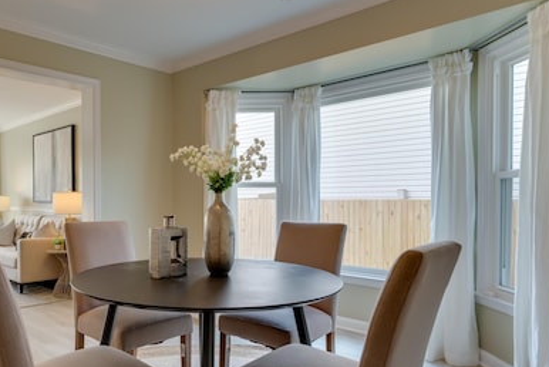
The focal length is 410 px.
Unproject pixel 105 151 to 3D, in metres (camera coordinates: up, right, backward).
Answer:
(0.29, -1.51, -3.48)

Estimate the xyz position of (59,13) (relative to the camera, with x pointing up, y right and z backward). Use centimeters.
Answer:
(122, -155, -281)

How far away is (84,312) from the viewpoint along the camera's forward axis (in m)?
2.03

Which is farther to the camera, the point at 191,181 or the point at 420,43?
the point at 191,181

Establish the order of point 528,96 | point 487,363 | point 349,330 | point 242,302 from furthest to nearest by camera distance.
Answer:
point 349,330 → point 487,363 → point 528,96 → point 242,302

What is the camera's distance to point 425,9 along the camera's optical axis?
2.71 metres

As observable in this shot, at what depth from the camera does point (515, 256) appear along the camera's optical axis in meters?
2.70

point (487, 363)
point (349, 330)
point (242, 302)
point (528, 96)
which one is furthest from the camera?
point (349, 330)

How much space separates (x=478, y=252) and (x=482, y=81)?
3.77ft

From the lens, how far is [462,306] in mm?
2940

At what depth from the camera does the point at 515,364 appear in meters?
2.41

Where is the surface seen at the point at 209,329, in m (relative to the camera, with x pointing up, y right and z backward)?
(-0.51, -0.23, -1.38)

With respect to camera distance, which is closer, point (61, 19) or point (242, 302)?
point (242, 302)

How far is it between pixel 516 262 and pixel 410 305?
1603 mm

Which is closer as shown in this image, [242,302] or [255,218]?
[242,302]

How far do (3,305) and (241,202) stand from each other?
9.85ft

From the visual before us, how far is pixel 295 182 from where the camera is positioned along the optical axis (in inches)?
148

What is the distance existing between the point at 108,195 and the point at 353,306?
2.32 m

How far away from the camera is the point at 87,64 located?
3.36m

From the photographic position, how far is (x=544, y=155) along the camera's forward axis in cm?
230

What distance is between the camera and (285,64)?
3.30 meters

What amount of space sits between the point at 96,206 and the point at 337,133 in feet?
7.25

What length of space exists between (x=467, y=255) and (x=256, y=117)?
2.10 m
